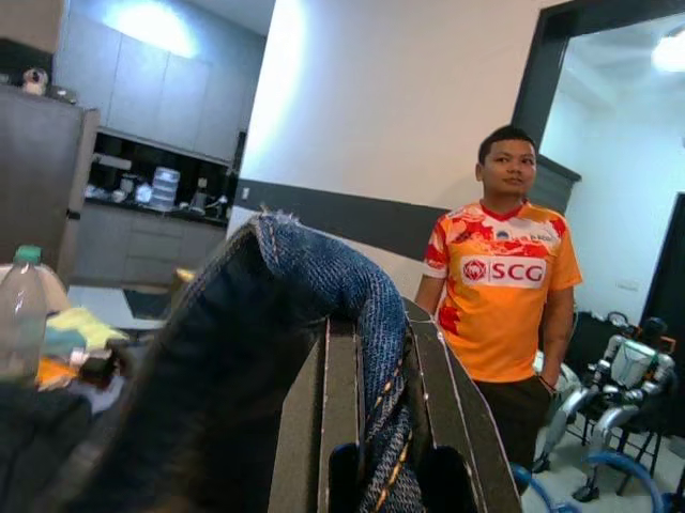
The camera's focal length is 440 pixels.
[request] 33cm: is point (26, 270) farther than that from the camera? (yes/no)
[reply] Yes
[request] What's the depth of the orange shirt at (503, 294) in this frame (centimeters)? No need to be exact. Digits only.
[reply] 116
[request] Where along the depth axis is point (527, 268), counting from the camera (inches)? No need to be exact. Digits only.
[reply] 45
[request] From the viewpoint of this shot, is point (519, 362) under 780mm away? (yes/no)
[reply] No
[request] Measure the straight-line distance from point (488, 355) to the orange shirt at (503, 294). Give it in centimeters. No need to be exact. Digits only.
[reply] 17
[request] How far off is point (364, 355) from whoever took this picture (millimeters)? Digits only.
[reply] 80
